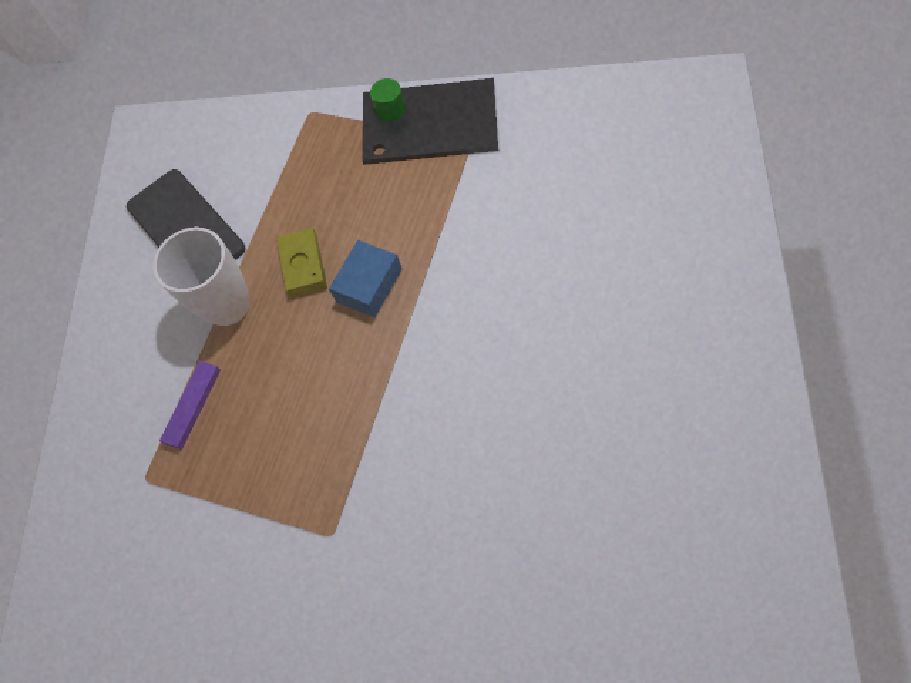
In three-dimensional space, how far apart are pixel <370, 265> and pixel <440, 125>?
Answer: 210 millimeters
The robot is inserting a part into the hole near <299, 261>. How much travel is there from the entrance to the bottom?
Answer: 5 millimeters
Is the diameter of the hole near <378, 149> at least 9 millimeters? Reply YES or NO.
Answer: YES
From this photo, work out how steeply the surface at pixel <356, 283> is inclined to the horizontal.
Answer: 0 deg
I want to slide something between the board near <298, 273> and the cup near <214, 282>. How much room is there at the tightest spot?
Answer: 40 millimeters
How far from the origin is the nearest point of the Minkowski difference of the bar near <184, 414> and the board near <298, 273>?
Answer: 108 millimeters
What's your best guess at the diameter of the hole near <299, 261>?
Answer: 21 millimeters
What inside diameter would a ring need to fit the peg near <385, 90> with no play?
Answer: 36 millimeters
